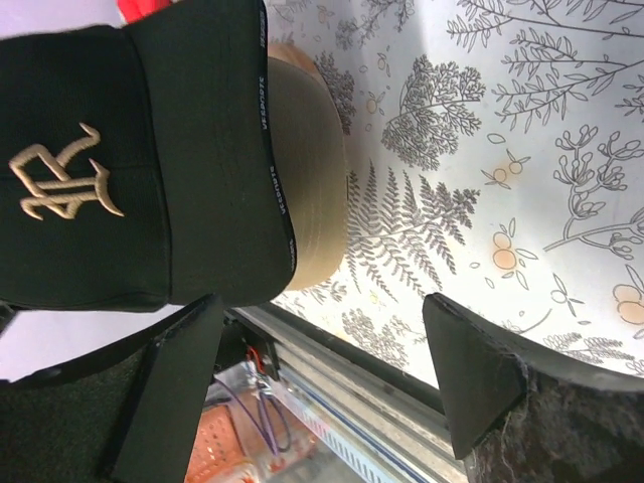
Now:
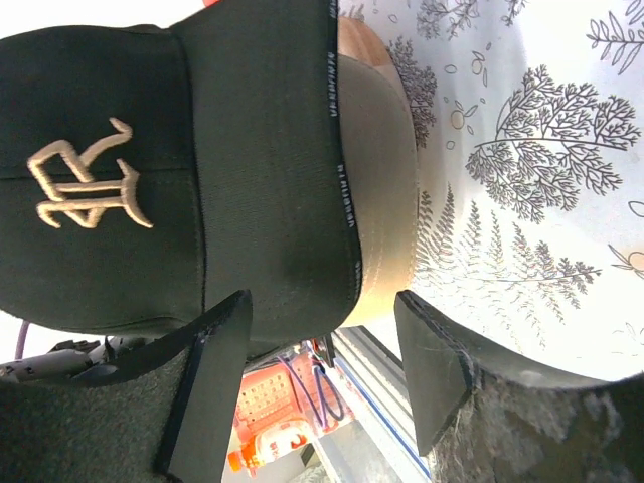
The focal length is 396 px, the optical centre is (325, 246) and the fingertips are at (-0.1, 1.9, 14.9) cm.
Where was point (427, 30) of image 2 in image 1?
[343, 43]
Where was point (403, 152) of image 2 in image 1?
[333, 143]
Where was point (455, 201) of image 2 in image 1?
[376, 172]
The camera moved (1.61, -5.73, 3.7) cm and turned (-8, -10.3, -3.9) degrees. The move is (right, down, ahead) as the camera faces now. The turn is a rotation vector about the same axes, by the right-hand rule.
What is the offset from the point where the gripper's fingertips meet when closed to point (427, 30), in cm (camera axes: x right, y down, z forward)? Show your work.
Match in image 1: (343, 43)
Lens distortion: small
Corrected for the turn = (343, 43) rotated by (8, 10.3, 3.9) degrees = (438, -36)
Shift in y = -36 - 30 = -66 px
Pixels from centre = -36 - 246 = -282 px
Depth = (focal length * move down - pixels from centre * move ahead) / shift = (396 * (-5.73) - (-282) * 3.7) / (-66) = (-2269.08 - (-1043.4)) / (-66) = -1225.68 / (-66) = 18.6 cm
Right of the camera: about 4.8 cm
Down from the camera: about -10.3 cm
From the fingertips = (right, down, depth) - fingertips = (4.8, -10.3, 18.6) - (-0.1, 1.9, 14.9) = (4.9, -12.2, 3.7) cm
Is that point where the fingertips would close? no
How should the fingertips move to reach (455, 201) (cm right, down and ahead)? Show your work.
Match in image 1: (376, 172)
Lens distortion: small
Corrected for the turn = (376, 172) rotated by (8, 10.3, 3.9) degrees = (462, 115)
Shift in y = 115 - 201 = -86 px
Pixels from centre = 115 - 246 = -131 px
Depth = (focal length * move down - pixels from centre * move ahead) / shift = (396 * (-5.73) - (-131) * 3.7) / (-86) = (-2269.08 - (-484.7)) / (-86) = -1784.38 / (-86) = 20.7 cm
Right of the camera = (x - centre x) * depth / focal length = (455 - 325) * 20.7 / 396 = 6.8 cm
Down from the camera = (y - centre y) * depth / focal length = (201 - 246) * 20.7 / 396 = -2.4 cm
From the fingertips = (right, down, depth) - fingertips = (6.8, -2.4, 20.7) - (-0.1, 1.9, 14.9) = (6.9, -4.3, 5.8) cm
Is that point where the fingertips would close? no
